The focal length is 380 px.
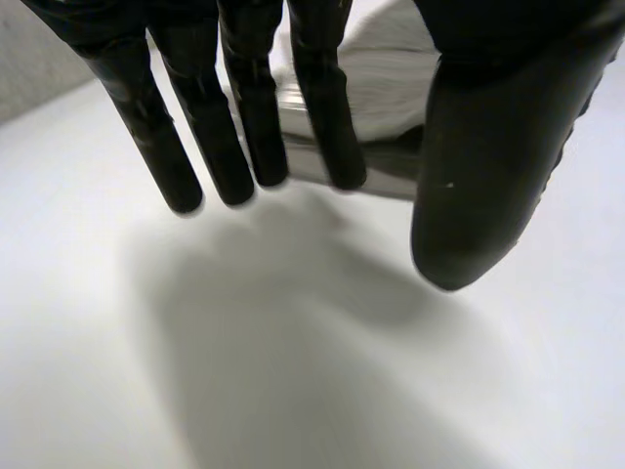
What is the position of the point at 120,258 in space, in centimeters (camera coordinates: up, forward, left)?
(-1.1, 19.7, 9.9)

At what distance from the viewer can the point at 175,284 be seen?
0.564ft

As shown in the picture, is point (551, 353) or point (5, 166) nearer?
point (551, 353)

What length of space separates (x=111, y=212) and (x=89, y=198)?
37 mm

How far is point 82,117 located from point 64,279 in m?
0.30

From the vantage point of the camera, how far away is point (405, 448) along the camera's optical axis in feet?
0.37

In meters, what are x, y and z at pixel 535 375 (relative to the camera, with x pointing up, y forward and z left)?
(-0.044, 0.121, -0.071)

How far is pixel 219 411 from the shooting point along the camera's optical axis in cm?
12.8

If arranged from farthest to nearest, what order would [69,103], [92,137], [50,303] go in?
[69,103] > [92,137] > [50,303]

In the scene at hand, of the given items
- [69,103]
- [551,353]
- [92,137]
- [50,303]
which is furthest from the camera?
[69,103]

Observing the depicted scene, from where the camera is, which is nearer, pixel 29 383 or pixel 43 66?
pixel 29 383

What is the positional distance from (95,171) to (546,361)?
30.7cm

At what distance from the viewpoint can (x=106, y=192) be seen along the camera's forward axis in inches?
10.05

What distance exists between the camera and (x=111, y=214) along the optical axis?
0.761 ft

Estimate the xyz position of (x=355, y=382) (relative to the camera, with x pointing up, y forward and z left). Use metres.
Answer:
(-0.049, 0.128, -0.014)

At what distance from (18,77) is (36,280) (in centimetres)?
48.3

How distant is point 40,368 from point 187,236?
0.08m

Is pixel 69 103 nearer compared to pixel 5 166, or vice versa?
pixel 5 166

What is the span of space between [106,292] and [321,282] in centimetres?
10.4

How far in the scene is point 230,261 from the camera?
17.5 centimetres

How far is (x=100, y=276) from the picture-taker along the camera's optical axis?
190mm

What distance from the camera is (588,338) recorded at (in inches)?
4.99

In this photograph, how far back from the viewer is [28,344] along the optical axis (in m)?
0.17
